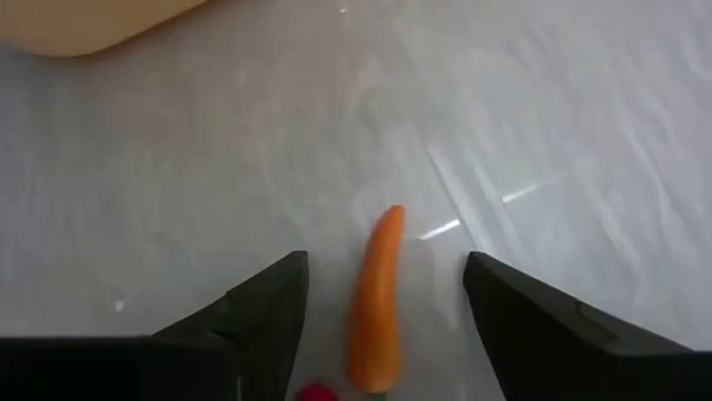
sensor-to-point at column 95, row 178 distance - 12.4 centimeters
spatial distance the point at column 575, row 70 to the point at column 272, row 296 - 12.0 centimeters
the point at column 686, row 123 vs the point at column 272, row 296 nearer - the point at column 272, row 296
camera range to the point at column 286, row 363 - 8.3 centimeters
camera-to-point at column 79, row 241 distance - 12.0 centimeters
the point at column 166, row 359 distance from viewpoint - 3.8 centimeters
